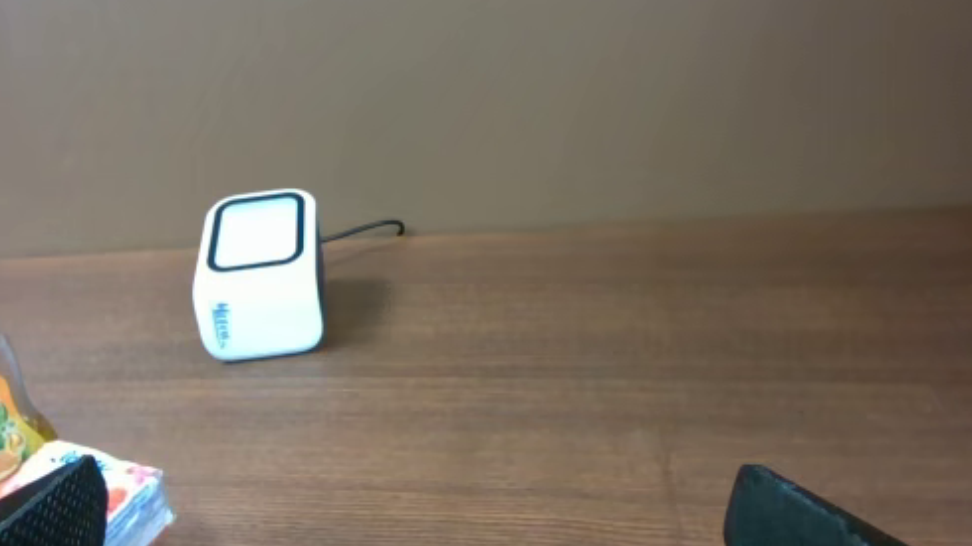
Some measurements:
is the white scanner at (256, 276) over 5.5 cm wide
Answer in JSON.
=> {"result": true}
